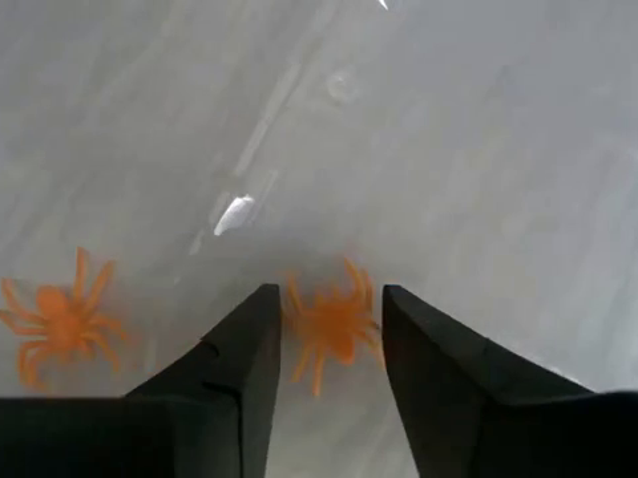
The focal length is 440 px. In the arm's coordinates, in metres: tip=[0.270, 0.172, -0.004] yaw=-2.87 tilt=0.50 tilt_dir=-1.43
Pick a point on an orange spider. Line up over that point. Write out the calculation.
Orange spider: at (331, 325)
Where the gripper would land: (338, 310)
Error right in the picture ≈ -0.001 m
Error up in the picture ≈ -0.004 m
Picture right, in the arm's axes = (cos(yaw), sin(yaw)) = (cos(-2.87), sin(-2.87)) = (-0.963, -0.268)
Picture up, in the arm's axes = (-sin(yaw), cos(yaw)) = (0.268, -0.963)
Move = error right × picture right + error up × picture up = -0.001 × (-0.963, -0.268) + (-0.004) × (0.268, -0.963) = (0.000, 0.004) m
Goal = tip + move = (0.270, 0.172) + (0.000, 0.004) = (0.270, 0.176) m
Distance to move = √(0.000² + 0.004²) = 0.004 m
Already lined up (within 0.02 m)? 0.004 < 0.02, so yes
